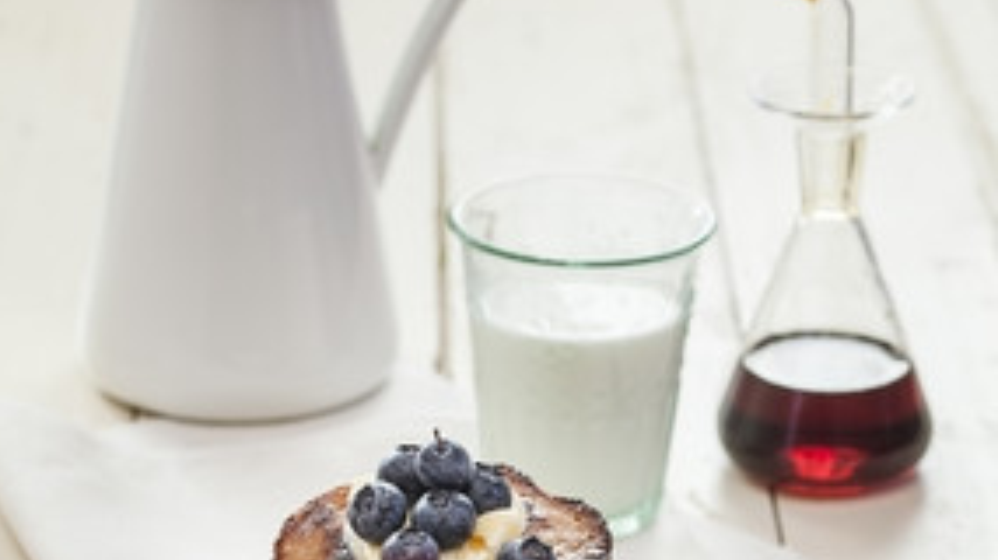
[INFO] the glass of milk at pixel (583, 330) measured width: 0.07 m
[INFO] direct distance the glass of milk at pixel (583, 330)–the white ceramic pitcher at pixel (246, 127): 0.15 m
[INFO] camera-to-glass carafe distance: 1.56 m
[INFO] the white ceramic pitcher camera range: 1.57 m
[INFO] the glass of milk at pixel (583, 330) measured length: 0.12 m
